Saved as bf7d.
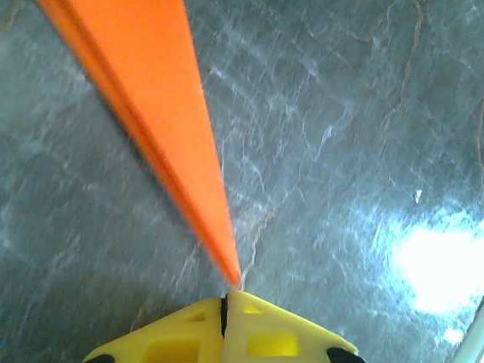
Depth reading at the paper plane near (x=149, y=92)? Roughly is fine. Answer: About 0.08 meters from the camera.
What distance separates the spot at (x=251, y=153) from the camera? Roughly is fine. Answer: I'd estimate 0.10 meters.
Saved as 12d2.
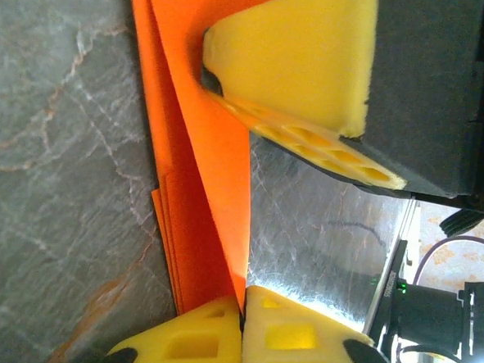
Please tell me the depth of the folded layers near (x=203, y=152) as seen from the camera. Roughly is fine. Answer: The camera is 0.08 meters from the folded layers near (x=203, y=152).
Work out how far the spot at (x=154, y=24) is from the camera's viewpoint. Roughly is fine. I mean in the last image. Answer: Roughly 0.07 meters from the viewpoint.
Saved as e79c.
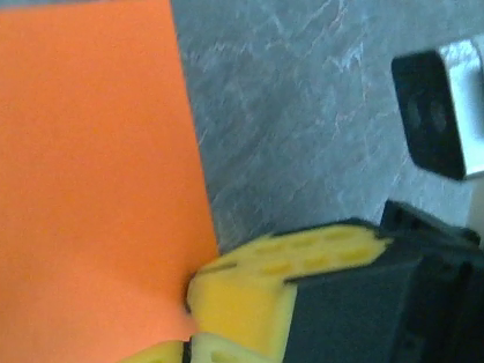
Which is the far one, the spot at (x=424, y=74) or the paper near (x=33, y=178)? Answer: That's the spot at (x=424, y=74).
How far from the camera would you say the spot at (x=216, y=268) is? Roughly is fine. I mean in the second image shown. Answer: Estimated at 0.09 meters.
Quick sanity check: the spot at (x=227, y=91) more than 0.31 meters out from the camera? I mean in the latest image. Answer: No
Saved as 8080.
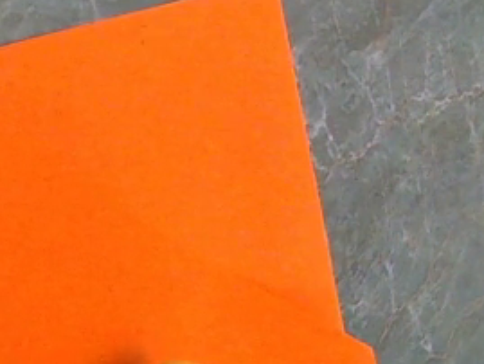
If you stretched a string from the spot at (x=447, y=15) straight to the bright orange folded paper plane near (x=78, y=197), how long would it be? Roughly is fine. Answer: 0.10 meters or so.
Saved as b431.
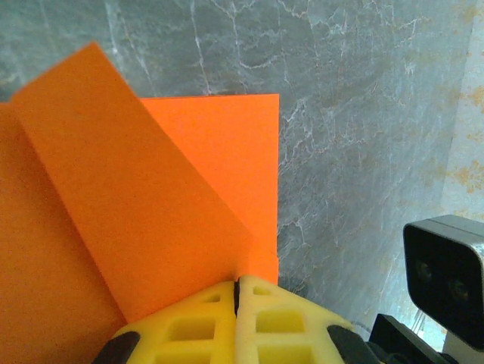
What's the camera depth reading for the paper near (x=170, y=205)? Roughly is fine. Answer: Looks like 0.07 meters.
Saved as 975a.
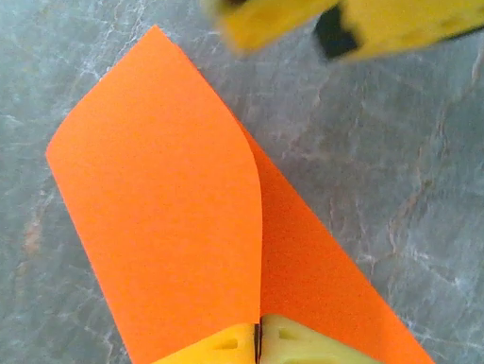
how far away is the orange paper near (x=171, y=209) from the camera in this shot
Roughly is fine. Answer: About 0.17 meters.
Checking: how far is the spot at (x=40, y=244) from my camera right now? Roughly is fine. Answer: Estimated at 0.19 meters.
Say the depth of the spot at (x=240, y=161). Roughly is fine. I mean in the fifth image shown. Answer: Around 0.09 meters.
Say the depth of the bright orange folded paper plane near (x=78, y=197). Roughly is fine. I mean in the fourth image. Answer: Maybe 0.08 meters.
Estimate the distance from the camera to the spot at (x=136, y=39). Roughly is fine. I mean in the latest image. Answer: About 0.22 meters.
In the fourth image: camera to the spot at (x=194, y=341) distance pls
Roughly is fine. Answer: Roughly 0.10 meters from the viewpoint.
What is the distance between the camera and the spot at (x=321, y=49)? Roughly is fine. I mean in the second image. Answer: The camera is 0.07 meters from the spot at (x=321, y=49).
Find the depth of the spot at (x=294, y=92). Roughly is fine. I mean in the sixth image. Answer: The depth is 0.17 meters.
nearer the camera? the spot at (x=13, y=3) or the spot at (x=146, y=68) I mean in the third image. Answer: Should be the spot at (x=13, y=3).
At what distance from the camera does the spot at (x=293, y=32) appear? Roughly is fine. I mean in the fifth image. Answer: It's about 0.10 meters away.
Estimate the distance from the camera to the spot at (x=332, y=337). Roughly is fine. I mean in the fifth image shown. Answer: It's 0.06 meters away.
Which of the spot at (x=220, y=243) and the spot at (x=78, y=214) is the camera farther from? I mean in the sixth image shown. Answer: The spot at (x=78, y=214).
